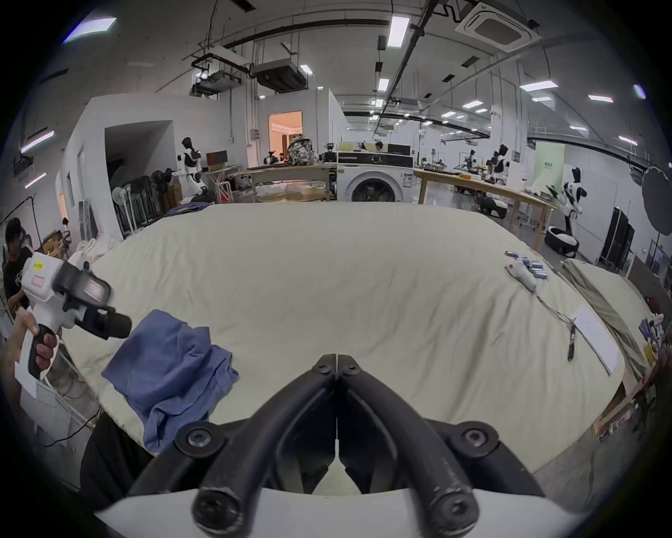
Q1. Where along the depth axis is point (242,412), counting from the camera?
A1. 18.7 centimetres.

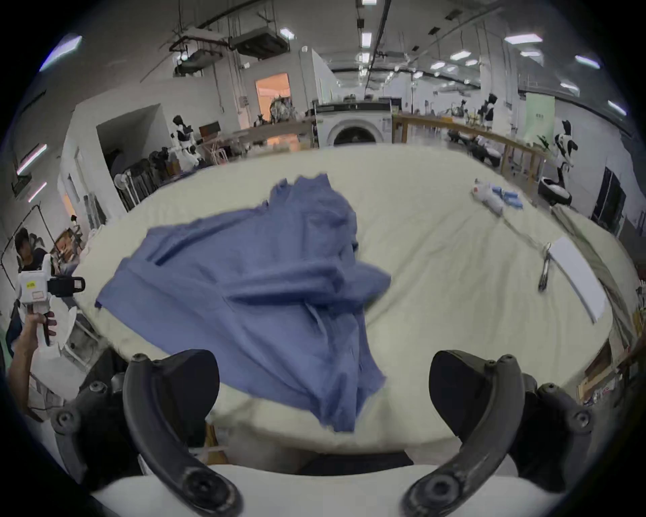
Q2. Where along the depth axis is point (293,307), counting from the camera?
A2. 20.4 centimetres.

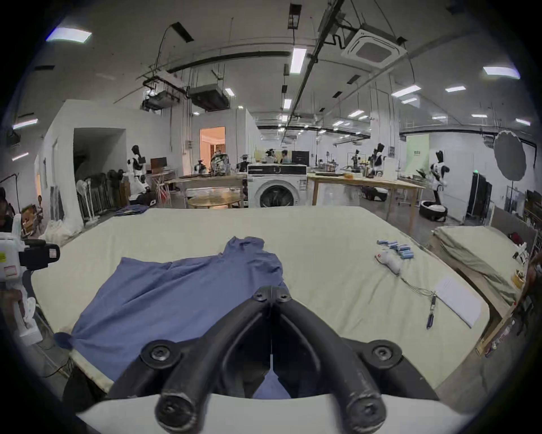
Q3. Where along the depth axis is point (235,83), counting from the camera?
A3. 620.5 centimetres.

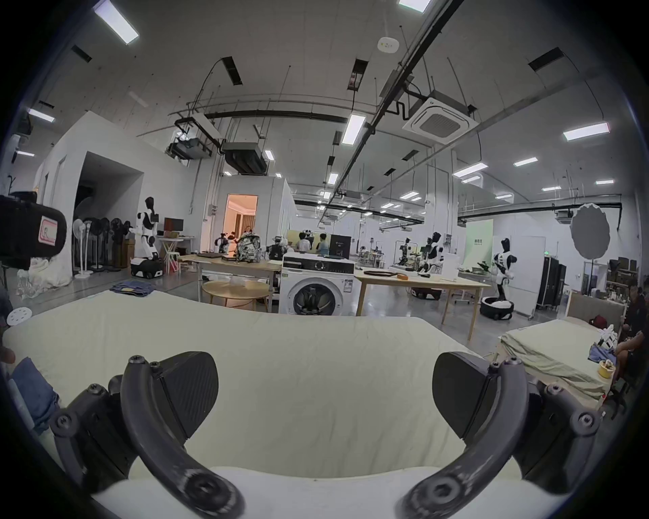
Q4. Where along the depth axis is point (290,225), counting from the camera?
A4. 834.3 centimetres.

